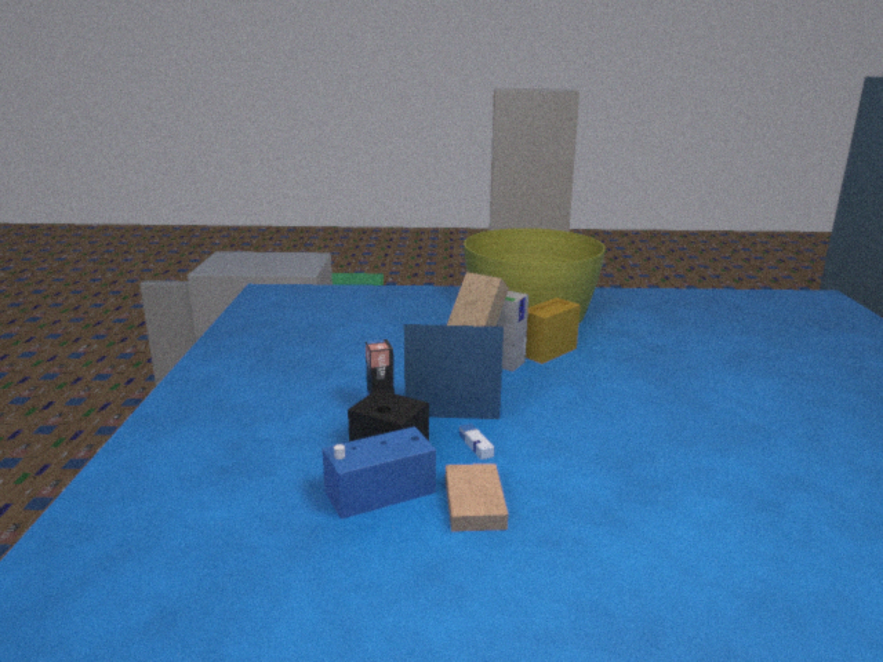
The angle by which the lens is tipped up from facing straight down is 68 deg.
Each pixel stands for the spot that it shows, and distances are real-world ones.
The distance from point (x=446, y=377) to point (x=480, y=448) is 0.102 metres.
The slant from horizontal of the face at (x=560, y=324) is 90 deg.
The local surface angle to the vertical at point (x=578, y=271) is 6 deg.
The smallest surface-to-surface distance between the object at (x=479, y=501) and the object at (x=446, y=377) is 0.119 metres.
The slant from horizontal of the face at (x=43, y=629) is 0 deg.
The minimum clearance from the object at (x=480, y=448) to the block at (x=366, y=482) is 0.066 metres.
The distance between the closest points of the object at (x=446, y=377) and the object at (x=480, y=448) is 0.033 metres.
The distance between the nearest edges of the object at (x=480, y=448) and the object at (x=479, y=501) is 0.034 metres.
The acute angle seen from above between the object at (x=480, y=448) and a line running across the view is 67 deg.
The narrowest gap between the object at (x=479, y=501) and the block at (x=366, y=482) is 0.010 metres.
